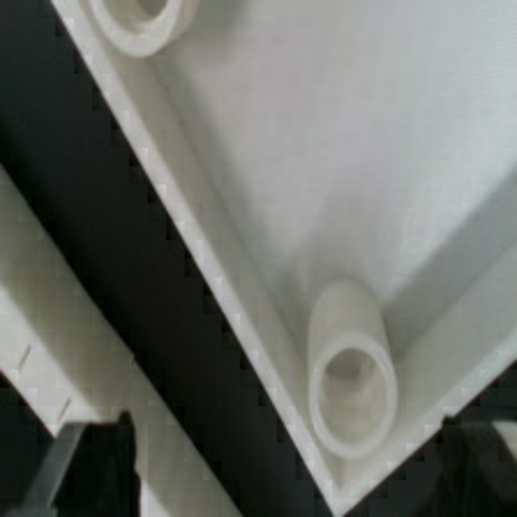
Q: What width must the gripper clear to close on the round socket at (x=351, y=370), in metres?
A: 0.031 m.
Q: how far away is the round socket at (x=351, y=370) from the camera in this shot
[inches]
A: 6.5 in.
